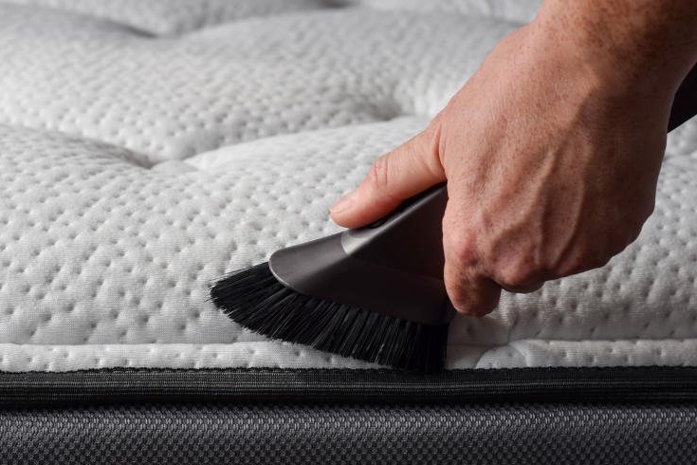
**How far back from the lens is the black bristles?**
Somewhere near 50.1 cm.

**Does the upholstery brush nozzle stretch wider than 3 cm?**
yes

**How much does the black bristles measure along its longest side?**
11.3 cm end to end.

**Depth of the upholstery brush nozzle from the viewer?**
The upholstery brush nozzle sits about 50.3 cm away.

